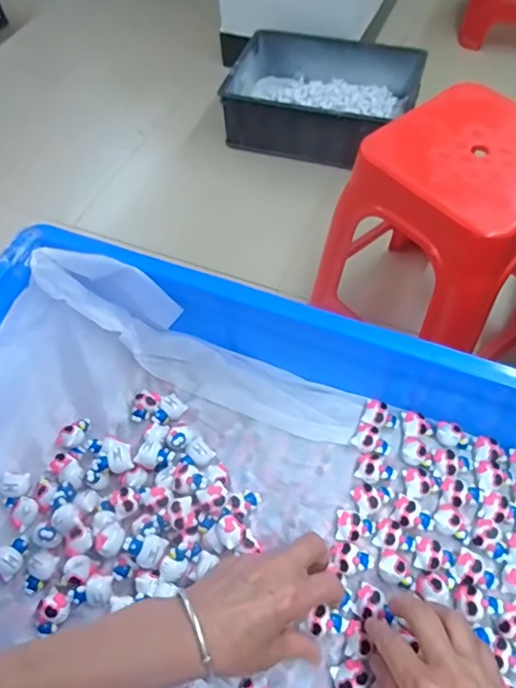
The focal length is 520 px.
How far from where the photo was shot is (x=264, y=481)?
478mm

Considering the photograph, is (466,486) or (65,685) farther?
(466,486)

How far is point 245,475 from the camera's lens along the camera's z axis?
479 mm

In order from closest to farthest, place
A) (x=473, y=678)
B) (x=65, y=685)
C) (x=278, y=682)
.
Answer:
(x=65, y=685)
(x=473, y=678)
(x=278, y=682)

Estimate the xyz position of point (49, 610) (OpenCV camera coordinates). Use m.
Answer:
(-0.168, 0.215, 0.416)

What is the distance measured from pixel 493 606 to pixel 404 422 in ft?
0.531

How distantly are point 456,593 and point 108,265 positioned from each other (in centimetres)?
43.4

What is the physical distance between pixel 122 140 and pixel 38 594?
4.928ft

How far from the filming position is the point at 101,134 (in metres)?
1.684

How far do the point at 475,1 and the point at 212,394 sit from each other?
6.022 feet

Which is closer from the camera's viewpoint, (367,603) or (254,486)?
(367,603)

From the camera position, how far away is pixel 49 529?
17.36 inches

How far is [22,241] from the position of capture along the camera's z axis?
517 mm

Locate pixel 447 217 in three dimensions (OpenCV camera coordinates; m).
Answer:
(0.273, -0.182, 0.740)

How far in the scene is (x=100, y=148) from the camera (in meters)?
1.661

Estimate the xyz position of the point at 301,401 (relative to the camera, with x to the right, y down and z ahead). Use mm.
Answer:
(42, 56, 504)

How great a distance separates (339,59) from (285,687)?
1.629 meters

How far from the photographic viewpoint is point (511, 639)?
15.40 inches

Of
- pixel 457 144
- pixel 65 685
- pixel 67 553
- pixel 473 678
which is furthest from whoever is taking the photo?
pixel 457 144

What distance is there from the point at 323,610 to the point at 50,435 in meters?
0.306

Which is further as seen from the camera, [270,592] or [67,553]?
[67,553]

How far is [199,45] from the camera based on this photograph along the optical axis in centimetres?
203.3

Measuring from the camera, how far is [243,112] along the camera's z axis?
4.735 feet
